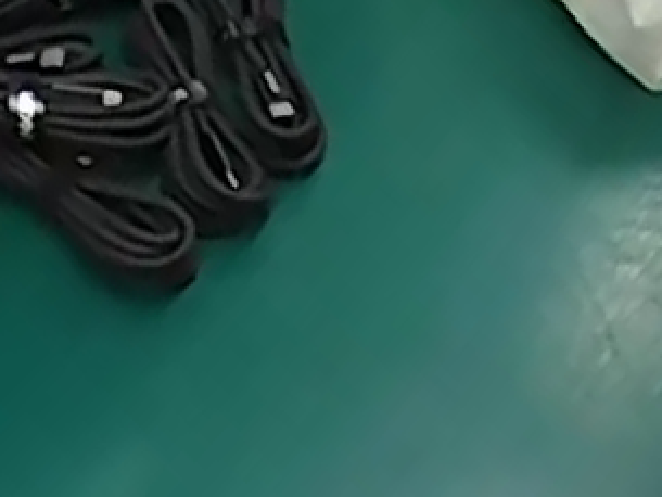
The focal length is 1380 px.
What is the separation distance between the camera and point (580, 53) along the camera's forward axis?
0.550 metres

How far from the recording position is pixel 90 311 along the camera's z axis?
47.1cm

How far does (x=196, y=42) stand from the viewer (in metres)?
0.525

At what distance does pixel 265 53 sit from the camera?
1.695ft

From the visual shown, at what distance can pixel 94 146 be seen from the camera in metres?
0.480

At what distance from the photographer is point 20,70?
0.487 metres

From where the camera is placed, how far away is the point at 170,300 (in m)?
0.479
